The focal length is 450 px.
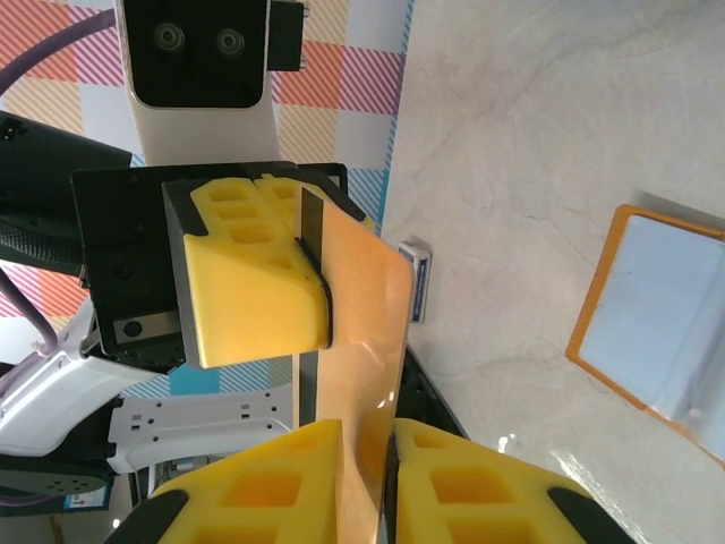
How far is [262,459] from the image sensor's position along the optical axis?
0.235 feet

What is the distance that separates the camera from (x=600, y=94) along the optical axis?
0.933 ft

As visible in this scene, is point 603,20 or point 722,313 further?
point 603,20

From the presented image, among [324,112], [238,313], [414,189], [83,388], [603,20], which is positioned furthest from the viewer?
[324,112]

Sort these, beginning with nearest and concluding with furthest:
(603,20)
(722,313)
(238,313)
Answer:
1. (238,313)
2. (722,313)
3. (603,20)

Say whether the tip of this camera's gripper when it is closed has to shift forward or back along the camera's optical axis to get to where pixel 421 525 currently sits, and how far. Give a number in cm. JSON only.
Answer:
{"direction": "back", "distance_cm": 3.8}

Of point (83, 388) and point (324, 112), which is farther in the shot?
point (324, 112)

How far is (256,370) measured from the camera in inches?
30.70

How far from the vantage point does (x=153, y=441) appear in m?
0.42

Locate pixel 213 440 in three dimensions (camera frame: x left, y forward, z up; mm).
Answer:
(143, 440, -166)

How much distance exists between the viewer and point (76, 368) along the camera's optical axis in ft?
0.96

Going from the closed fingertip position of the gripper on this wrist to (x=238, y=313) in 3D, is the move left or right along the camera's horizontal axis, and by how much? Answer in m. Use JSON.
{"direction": "left", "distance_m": 0.029}

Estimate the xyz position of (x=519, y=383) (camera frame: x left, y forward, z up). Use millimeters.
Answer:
(-134, 368, -91)

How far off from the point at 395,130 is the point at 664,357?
49.6 centimetres

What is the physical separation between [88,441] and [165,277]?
0.35 m

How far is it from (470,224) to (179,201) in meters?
0.36

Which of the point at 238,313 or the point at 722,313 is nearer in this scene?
the point at 238,313

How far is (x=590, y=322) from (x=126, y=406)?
0.42 m

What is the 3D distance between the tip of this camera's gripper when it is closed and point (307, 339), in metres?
0.03

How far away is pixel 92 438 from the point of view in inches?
16.21

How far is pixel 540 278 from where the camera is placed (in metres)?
0.34

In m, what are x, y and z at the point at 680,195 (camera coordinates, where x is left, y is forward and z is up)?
(-0.171, 0.234, 0.041)

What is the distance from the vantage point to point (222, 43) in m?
0.14

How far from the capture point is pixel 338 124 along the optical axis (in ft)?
2.24

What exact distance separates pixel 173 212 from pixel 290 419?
39.3 centimetres

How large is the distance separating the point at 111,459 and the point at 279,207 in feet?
1.30

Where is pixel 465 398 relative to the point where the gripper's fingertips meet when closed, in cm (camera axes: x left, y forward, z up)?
(-10.9, 36.1, -9.2)
